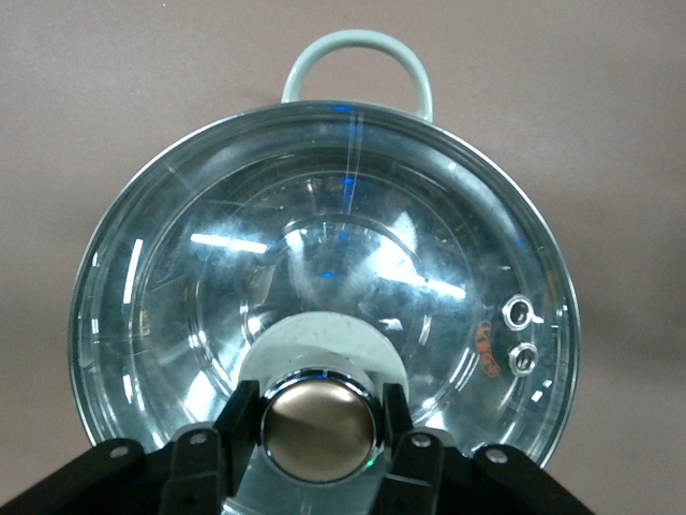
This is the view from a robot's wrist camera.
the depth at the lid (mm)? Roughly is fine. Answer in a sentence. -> Along the camera's viewing axis, the lid is 206 mm out.
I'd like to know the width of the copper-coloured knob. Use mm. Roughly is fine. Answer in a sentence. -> From the image, the width of the copper-coloured knob is estimated at 38 mm.
